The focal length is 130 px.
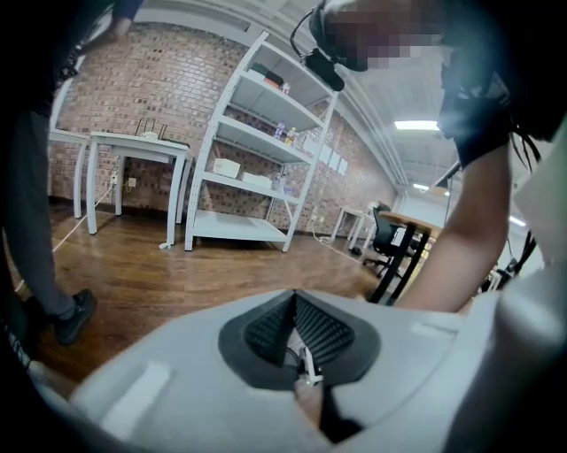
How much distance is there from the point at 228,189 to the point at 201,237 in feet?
2.06

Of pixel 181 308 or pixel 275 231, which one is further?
pixel 275 231

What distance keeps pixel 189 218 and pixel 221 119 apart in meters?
0.71

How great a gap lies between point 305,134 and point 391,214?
6.028ft

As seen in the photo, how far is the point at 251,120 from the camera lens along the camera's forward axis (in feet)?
4.35

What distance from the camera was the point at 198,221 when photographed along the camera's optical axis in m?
1.01

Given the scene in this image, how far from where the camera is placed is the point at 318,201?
2.57 m

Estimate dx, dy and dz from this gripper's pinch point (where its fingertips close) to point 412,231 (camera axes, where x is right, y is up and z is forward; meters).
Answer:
(0.858, 0.013, 0.617)

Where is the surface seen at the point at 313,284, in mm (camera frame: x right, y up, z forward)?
(209, -484, 1030)

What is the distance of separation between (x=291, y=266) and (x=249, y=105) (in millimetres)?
1745

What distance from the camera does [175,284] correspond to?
0.55m

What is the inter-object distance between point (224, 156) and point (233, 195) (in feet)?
1.54

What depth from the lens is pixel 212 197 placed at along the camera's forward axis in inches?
53.39

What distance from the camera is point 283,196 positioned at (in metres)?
1.26

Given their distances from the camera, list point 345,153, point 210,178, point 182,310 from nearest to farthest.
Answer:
point 182,310, point 210,178, point 345,153

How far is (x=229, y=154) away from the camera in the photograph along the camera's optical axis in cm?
133.9

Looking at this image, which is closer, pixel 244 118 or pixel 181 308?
pixel 181 308

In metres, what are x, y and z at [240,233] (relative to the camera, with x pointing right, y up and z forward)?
(-0.406, -0.065, 1.112)

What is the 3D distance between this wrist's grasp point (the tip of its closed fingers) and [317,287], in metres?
1.02

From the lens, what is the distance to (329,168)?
248.7 centimetres

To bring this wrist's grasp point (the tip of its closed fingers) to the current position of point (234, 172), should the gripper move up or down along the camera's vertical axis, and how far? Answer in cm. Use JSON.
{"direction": "up", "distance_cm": 47.4}

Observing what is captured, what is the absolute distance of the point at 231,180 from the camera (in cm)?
90.1

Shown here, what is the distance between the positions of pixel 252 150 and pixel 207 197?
0.75m

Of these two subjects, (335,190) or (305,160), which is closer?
(305,160)

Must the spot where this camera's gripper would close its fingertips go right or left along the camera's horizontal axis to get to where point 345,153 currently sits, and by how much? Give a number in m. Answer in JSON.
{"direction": "right", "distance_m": 1.314}

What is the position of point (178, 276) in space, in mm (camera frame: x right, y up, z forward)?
(-615, -288, 602)

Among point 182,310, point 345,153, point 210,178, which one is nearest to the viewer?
point 182,310
